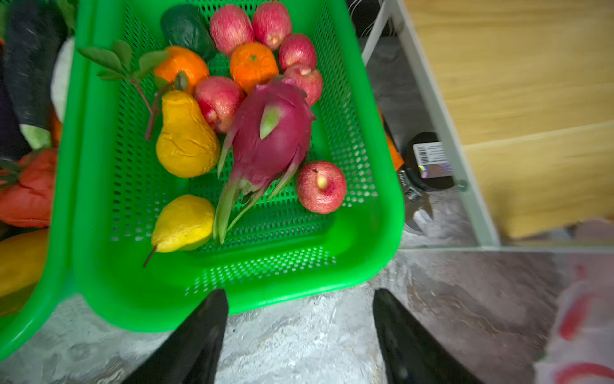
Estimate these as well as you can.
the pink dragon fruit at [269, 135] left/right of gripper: left
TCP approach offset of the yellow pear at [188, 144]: 153 mm
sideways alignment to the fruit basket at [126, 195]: 155 mm left
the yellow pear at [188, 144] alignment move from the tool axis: 113 mm left; 19 mm up
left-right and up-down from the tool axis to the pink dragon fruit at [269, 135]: 29 mm left; 30 mm up
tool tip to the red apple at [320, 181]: 152 mm
